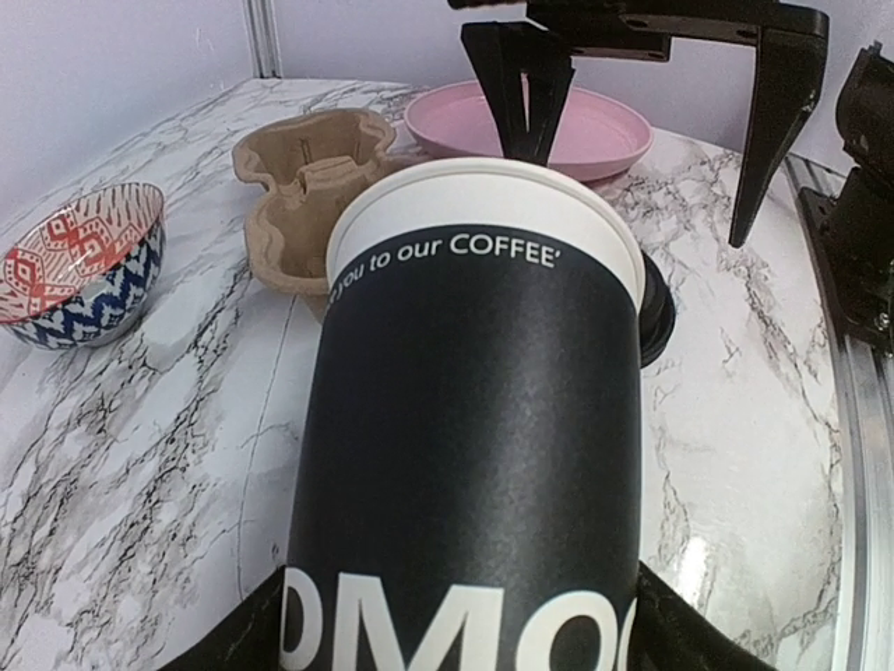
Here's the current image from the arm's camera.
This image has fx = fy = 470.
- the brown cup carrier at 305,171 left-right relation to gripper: left
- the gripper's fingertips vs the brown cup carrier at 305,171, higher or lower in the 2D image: lower
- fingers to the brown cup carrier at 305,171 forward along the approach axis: 20cm
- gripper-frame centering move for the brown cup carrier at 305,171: 9cm left and 7cm up
